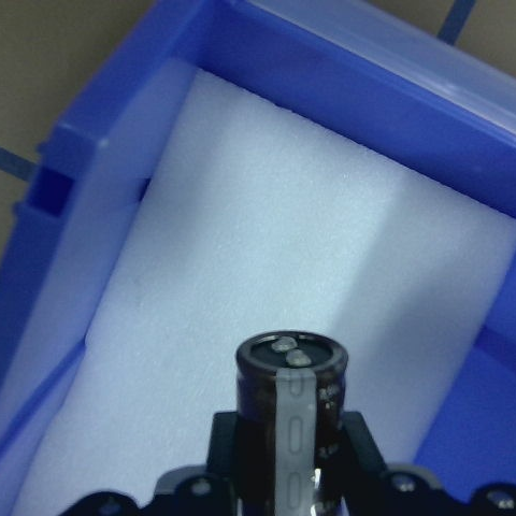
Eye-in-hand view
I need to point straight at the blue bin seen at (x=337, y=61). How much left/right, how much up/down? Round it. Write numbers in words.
Right by two centimetres and up by thirteen centimetres
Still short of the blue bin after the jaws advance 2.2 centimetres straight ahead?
Yep
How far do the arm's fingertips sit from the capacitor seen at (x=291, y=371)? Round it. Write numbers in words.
Four centimetres
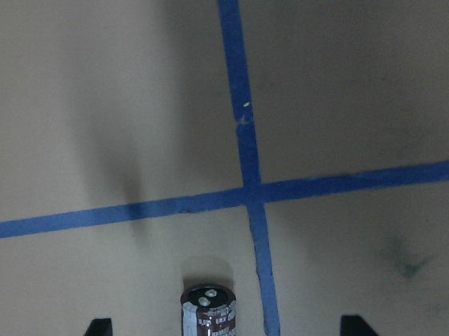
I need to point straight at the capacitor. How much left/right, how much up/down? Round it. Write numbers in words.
Left by zero centimetres and down by two centimetres
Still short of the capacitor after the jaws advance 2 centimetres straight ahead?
Yep
